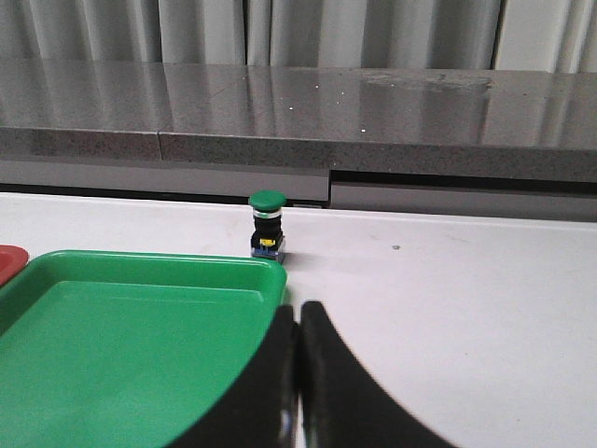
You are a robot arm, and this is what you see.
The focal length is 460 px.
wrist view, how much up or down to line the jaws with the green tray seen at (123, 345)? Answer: down: 16.1 cm
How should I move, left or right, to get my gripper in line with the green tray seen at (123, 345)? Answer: left
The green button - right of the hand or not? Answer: nope
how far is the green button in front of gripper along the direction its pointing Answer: 33.4 cm
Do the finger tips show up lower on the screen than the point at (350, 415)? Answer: nope
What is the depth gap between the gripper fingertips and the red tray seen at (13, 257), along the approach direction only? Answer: 30.0 cm
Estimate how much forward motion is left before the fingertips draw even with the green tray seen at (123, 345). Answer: 21.7 cm
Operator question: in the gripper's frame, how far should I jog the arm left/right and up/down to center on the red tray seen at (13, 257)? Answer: left: 27.0 cm and down: 12.1 cm
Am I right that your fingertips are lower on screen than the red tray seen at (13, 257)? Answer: yep
